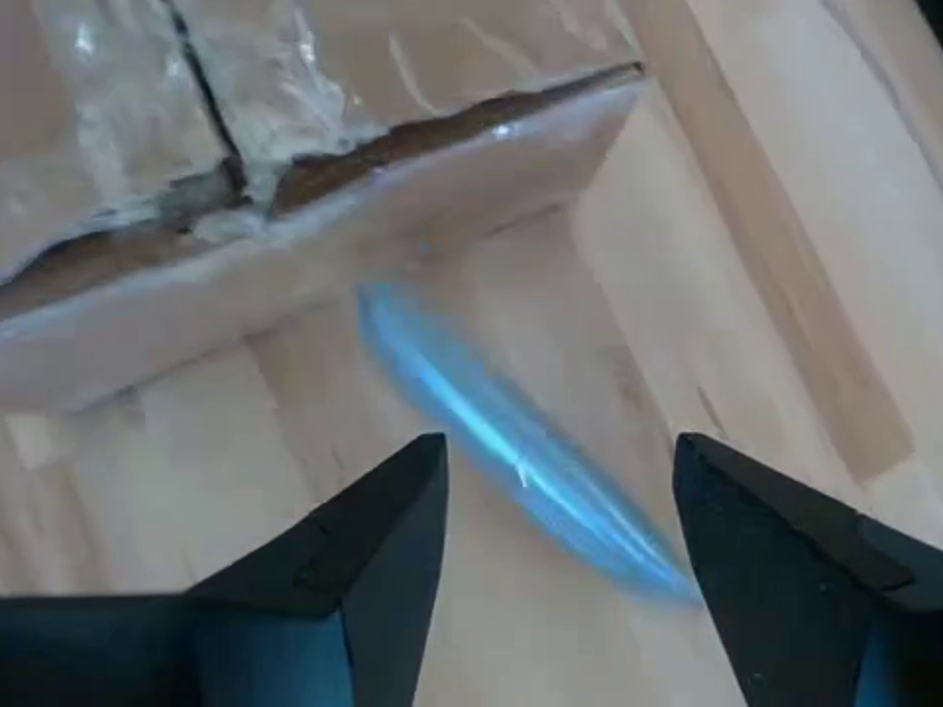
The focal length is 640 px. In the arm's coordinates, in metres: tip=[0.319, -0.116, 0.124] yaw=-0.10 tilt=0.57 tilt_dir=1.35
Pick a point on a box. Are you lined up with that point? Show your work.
Box: pixel (136, 297)
Going straight down, the gripper lands at: (509, 475)
Offset right in the picture ≈ -0.103 m
Offset up in the picture ≈ 0.043 m
Picture right, in the arm's axes = (cos(yaw), sin(yaw)) = (cos(-0.10), sin(-0.10)) = (0.995, -0.100)
Picture up, in the arm's axes = (-sin(yaw), cos(yaw)) = (0.100, 0.995)
Move = offset right * picture right + offset up * picture up = -0.103 * (0.995, -0.100) + 0.043 * (0.100, 0.995) = (-0.098, 0.053) m
Target = tip + move = (0.319, -0.116) + (-0.098, 0.053) = (0.221, -0.063) m
Distance to move = sqrt((-0.098)^2 + 0.053^2) = 0.111 m
Lined up (within 0.02 m)? 0.111 >= 0.02, so no
